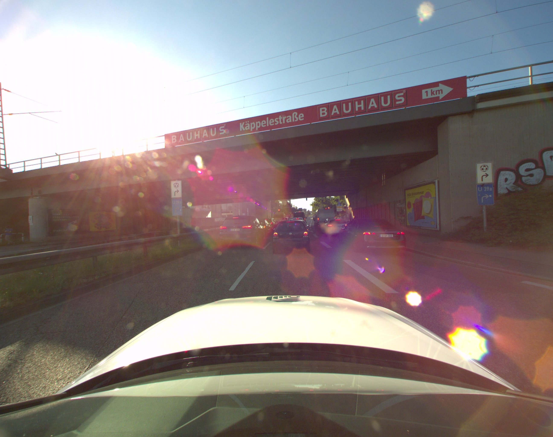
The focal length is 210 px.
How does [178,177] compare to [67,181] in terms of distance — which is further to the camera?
[67,181]

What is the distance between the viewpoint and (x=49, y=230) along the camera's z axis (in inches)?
864

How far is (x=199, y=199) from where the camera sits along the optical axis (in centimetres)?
3385

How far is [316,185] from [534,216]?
1770 cm

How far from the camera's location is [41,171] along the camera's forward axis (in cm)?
1851

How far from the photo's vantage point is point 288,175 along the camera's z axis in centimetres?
1748

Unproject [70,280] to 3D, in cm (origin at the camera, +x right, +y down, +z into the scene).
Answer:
(-474, 141, 467)

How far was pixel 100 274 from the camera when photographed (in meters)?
5.36

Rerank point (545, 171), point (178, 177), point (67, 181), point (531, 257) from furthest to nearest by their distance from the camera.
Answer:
point (67, 181)
point (178, 177)
point (545, 171)
point (531, 257)

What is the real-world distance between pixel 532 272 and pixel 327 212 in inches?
723

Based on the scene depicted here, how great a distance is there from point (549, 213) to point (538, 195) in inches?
28.9

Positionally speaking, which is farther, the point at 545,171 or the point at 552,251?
the point at 545,171

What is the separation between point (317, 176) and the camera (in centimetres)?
1867

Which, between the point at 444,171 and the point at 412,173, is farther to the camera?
the point at 412,173

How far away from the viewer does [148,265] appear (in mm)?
6616

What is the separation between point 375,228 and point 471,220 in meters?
5.75

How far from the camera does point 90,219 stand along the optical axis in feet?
85.6

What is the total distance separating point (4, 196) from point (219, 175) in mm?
28244

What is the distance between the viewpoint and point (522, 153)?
9.50 metres

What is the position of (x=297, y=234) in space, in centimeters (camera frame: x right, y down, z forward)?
(73, 71, 853)

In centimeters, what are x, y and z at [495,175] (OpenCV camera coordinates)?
(1017, -196, 979)

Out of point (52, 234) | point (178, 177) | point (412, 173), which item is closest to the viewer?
point (412, 173)

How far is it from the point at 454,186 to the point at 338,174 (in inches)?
354
